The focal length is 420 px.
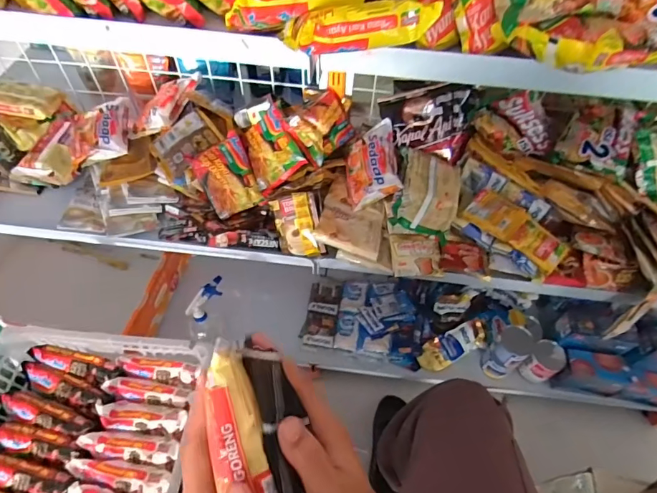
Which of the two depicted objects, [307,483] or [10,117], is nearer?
[307,483]

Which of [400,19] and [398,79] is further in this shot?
[398,79]

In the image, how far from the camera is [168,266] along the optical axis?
1.053m

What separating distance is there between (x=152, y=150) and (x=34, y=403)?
0.442 meters

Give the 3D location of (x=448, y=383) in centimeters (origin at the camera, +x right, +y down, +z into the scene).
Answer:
(19.6, 22.4, 68.1)

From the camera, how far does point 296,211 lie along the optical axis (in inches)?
28.39

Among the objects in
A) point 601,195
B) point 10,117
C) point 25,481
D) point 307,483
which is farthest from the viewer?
point 10,117

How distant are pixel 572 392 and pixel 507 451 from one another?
59.1 cm

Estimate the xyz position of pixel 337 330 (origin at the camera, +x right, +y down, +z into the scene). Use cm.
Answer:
(2.4, 21.5, 107.0)

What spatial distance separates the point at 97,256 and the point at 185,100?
0.606 m

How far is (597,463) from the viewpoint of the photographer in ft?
3.731

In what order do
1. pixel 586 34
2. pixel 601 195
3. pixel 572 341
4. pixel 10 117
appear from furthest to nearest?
pixel 572 341 > pixel 10 117 > pixel 601 195 > pixel 586 34

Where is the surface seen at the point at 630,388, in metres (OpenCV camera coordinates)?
(0.691, 0.325, 0.952)

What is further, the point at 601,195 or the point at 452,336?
the point at 452,336

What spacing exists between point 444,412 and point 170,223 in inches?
22.78

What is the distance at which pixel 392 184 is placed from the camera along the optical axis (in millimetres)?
707

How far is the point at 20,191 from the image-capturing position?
2.695 ft

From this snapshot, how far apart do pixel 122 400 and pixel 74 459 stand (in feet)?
0.288

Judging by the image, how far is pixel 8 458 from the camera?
1.832 feet

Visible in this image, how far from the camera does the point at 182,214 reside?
2.566 feet

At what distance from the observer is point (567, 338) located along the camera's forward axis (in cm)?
95.3

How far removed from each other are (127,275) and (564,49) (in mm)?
1151

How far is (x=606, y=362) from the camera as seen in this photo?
3.135 ft
